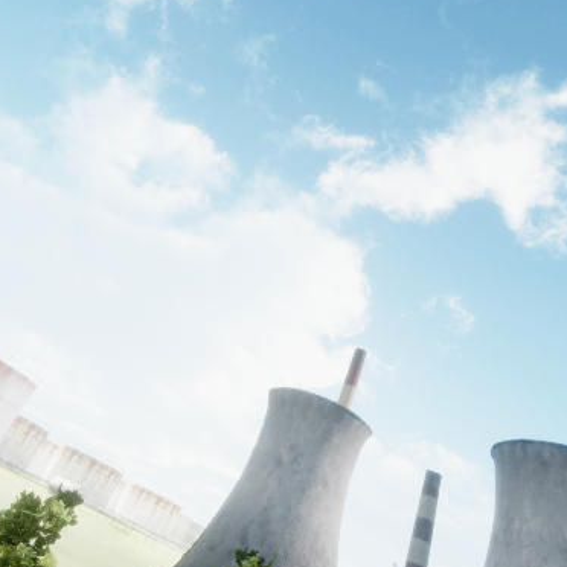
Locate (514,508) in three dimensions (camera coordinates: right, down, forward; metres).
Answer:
(36.49, 34.54, 83.02)

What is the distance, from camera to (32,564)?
2333 centimetres

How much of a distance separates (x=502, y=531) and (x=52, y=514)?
79.3 m

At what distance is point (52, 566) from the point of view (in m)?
23.6

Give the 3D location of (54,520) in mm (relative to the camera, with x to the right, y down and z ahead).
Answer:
(-10668, 10662, 24084)

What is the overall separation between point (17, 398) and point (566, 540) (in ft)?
251

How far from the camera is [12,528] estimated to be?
2346 centimetres

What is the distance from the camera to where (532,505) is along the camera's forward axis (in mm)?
80772

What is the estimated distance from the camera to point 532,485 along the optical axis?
8211 cm

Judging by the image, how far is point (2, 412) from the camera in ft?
169

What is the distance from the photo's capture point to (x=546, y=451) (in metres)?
82.4

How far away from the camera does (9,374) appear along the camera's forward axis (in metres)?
51.4

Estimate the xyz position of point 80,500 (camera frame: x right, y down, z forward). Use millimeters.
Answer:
(-9945, 10244, 25187)

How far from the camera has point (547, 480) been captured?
8090cm
